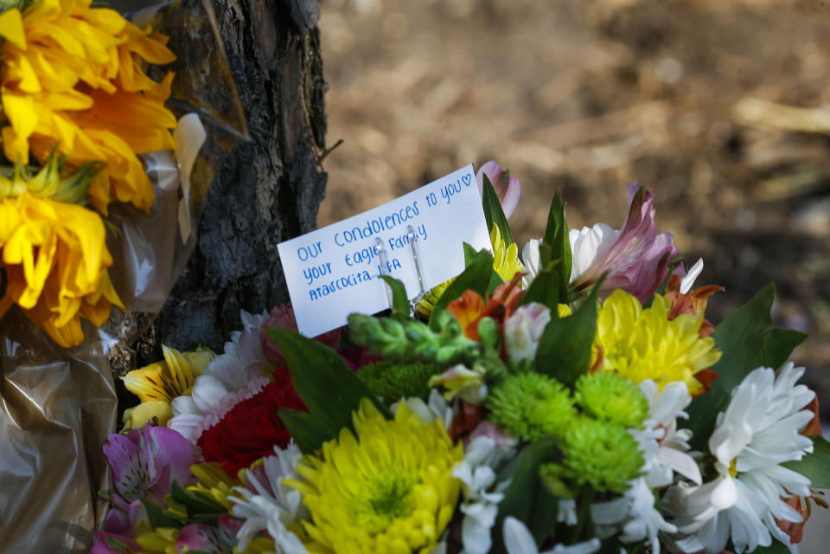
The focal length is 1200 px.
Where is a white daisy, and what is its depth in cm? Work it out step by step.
Position in the image: (666, 434)
Opposite edges: (663, 387), (668, 485)
Size in the image = sqrt((668 - 663)**2 + (485 - 387)**2) = 98 px
Real size ~ 3.6 cm
Depth = focal length * real size / size in the image = 1200 * 3.6 / 98 = 44.1 cm
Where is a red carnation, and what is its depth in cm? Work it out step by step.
Position in the image: (252, 426)
Opposite edges: (207, 460), (293, 386)
Size in the image = sqrt((293 - 207)**2 + (460 - 386)**2) = 113 px
Real size ~ 4.7 cm
Depth = focal length * real size / size in the image = 1200 * 4.7 / 113 = 49.9 cm
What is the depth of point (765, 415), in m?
0.473
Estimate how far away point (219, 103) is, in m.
0.527
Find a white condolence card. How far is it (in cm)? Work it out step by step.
Position in the image: (383, 250)
Opposite edges: (291, 299), (480, 203)
Size in the image = sqrt((480 - 291)**2 + (299 - 203)**2) = 212 px
Real size ~ 9.9 cm
Depth = focal length * real size / size in the image = 1200 * 9.9 / 212 = 56.0 cm
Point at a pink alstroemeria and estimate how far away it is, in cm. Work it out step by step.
Position in the image: (632, 252)
Opposite edges: (609, 292), (654, 195)
Size in the image = sqrt((654 - 609)**2 + (292 - 195)**2) = 107 px
Real size ~ 4.9 cm
Depth = focal length * real size / size in the image = 1200 * 4.9 / 107 = 55.0 cm
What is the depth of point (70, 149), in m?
0.463
